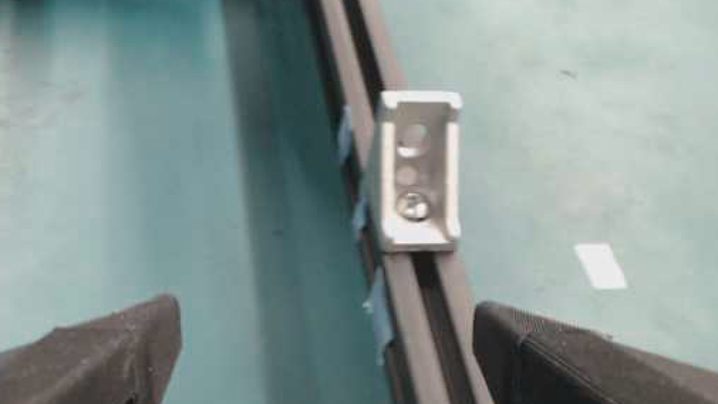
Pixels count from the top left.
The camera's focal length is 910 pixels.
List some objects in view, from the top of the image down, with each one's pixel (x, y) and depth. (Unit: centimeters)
blue tape piece: [344, 131]; 25.6 cm
silver metal bracket: [414, 160]; 22.7 cm
blue tape piece: [360, 215]; 23.8 cm
white paper piece: [604, 272]; 27.0 cm
blue tape piece: [376, 305]; 22.1 cm

